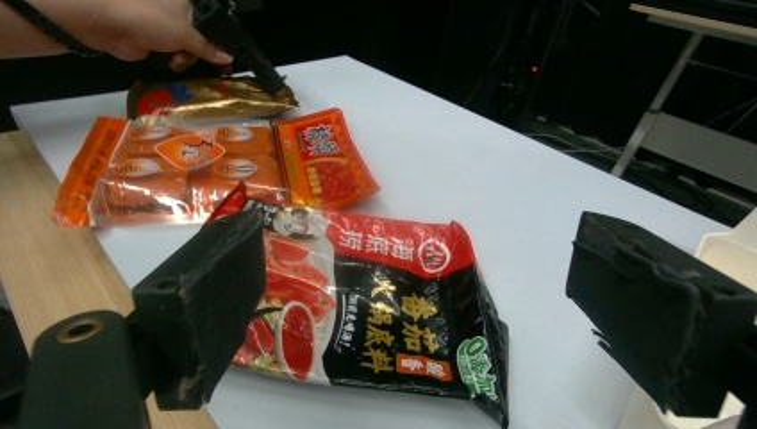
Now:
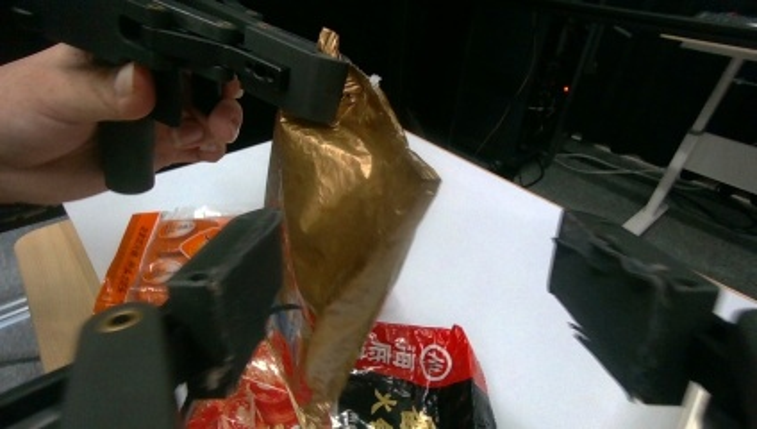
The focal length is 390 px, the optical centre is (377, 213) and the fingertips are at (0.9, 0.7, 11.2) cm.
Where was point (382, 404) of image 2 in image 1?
[382, 289]
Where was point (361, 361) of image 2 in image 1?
[358, 252]
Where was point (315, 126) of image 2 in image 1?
out of view
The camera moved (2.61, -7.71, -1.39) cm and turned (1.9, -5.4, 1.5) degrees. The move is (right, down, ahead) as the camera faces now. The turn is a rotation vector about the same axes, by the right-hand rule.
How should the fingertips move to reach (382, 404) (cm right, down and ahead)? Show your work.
Match in image 1: (382, 289)
Lens distortion: small
Corrected for the turn = (382, 289) rotated by (-1.9, 5.4, -1.5) degrees = (421, 302)
Parallax in y = 302 − 404 = -102 px
Pixels from centre = 302 − 213 = 89 px
Depth = (focal length × move down − pixels from centre × move ahead) / parallax = (390 × (-7.71) − 89 × (-1.39)) / (-102) = (-3006.9 − (-123.71)) / (-102) = -2883.19 / (-102) = 28.3 cm
Right of the camera = (x − centre x) × depth / focal length = (382 − 377) × 28.3 / 390 = 0.4 cm
Down from the camera = (y − centre y) × depth / focal length = (404 − 213) × 28.3 / 390 = 13.9 cm
From the fingertips = (right, down, depth) − fingertips = (0.4, 13.9, 28.3) − (0.9, 0.7, 11.2) = (-0.5, 13.2, 17.1) cm
Between the fingers? no
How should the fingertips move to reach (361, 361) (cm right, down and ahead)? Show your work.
Match in image 1: (358, 252)
Lens distortion: small
Corrected for the turn = (358, 252) rotated by (-1.9, 5.4, -1.5) degrees = (396, 265)
Parallax in y = 265 − 361 = -96 px
Pixels from centre = 265 − 213 = 52 px
Depth = (focal length × move down − pixels from centre × move ahead) / parallax = (390 × (-7.71) − 52 × (-1.39)) / (-96) = (-3006.9 − (-72.28)) / (-96) = -2934.62 / (-96) = 30.6 cm
Right of the camera = (x − centre x) × depth / focal length = (361 − 377) × 30.6 / 390 = -1.3 cm
Down from the camera = (y − centre y) × depth / focal length = (361 − 213) × 30.6 / 390 = 11.6 cm
From the fingertips = (right, down, depth) − fingertips = (-1.3, 11.6, 30.6) − (0.9, 0.7, 11.2) = (-2.2, 10.9, 19.4) cm
Between the fingers? no
